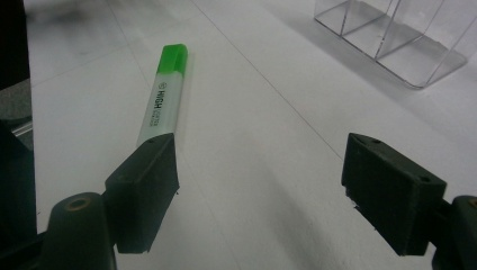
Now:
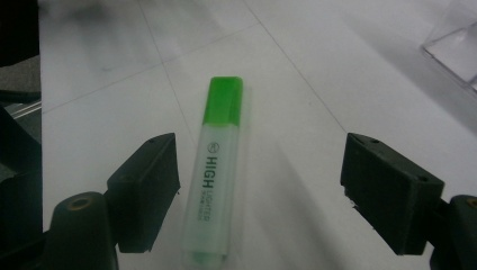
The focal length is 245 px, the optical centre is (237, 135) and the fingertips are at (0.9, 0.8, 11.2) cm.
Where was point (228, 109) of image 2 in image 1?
[174, 62]
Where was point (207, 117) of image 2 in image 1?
[158, 69]
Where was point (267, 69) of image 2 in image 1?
[206, 40]
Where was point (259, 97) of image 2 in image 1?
[199, 58]
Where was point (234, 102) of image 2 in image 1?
[179, 59]
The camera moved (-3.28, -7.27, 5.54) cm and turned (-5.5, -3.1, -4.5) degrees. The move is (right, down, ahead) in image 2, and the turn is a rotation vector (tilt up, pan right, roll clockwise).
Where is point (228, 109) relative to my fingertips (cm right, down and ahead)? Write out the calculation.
In image 1: (174, 62)
Lens distortion: small
With the camera's turn undone = (174, 62) rotated by (5.5, 3.1, 4.5) degrees = (193, 32)
Shift in y = 32 - 109 = -77 px
Pixels from centre = 32 - 135 = -103 px
Depth = (focal length * move down - pixels from centre * move ahead) / shift = (245 * (-7.27) - (-103) * 5.54) / (-77) = (-1781.15 - (-570.62)) / (-77) = -1210.53 / (-77) = 15.7 cm
Right of the camera = (x - centre x) * depth / focal length = (228 - 237) * 15.7 / 245 = -0.6 cm
Down from the camera = (y - centre y) * depth / focal length = (109 - 135) * 15.7 / 245 = -1.7 cm
From the fingertips = (right, down, depth) - fingertips = (-0.6, -1.7, 15.7) - (0.9, 0.8, 11.2) = (-1.5, -2.5, 4.5) cm
Between the fingers? no
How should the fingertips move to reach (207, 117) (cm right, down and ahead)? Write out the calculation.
In image 1: (158, 69)
Lens distortion: small
With the camera's turn undone = (158, 69) rotated by (5.5, 3.1, 4.5) degrees = (177, 39)
Shift in y = 39 - 117 = -78 px
Pixels from centre = 39 - 135 = -96 px
Depth = (focal length * move down - pixels from centre * move ahead) / shift = (245 * (-7.27) - (-96) * 5.54) / (-78) = (-1781.15 - (-531.84)) / (-78) = -1249.31 / (-78) = 16.0 cm
Right of the camera = (x - centre x) * depth / focal length = (207 - 237) * 16.0 / 245 = -2.0 cm
Down from the camera = (y - centre y) * depth / focal length = (117 - 135) * 16.0 / 245 = -1.2 cm
From the fingertips = (right, down, depth) - fingertips = (-2.0, -1.2, 16.0) - (0.9, 0.8, 11.2) = (-2.9, -2.0, 4.8) cm
Between the fingers? no
